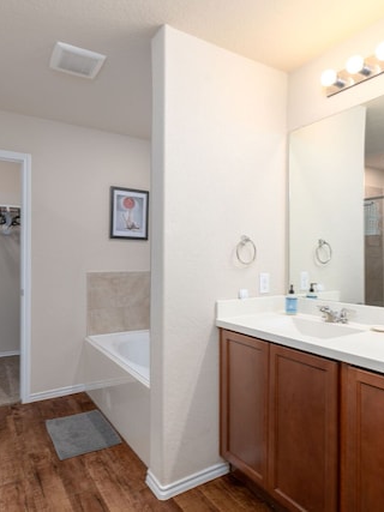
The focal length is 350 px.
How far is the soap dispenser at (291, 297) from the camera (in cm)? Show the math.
Edge pixels: (290, 284), (290, 315)
Real size: about 19.2 cm
Apparent size = 315 - 284 = 31 px
Depth = focal length * real size / apparent size = 350 * 19.2 / 31 = 216.8 cm
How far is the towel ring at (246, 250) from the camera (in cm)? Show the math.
Edge pixels: (245, 235), (245, 265)
Real size: about 18.2 cm
Apparent size = 265 - 235 = 30 px
Depth = focal length * real size / apparent size = 350 * 18.2 / 30 = 212.3 cm
